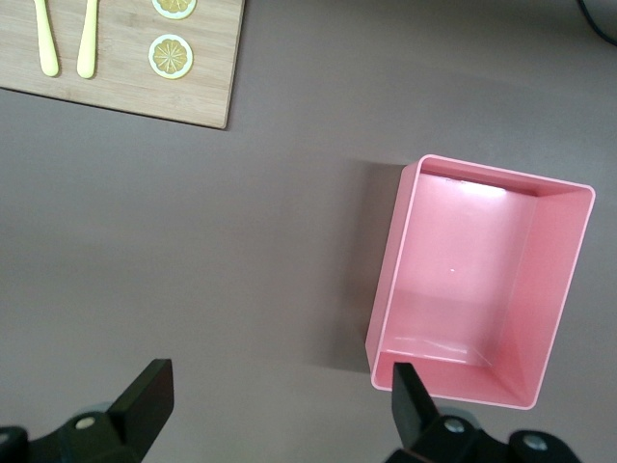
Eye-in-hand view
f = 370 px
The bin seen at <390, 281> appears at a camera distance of 20.0in.
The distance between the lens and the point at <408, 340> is 24.1in.
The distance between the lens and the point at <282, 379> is 24.2in.
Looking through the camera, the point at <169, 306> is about 23.1in away.
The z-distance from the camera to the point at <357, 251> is 23.2in.
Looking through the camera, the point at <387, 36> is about 21.4in away.
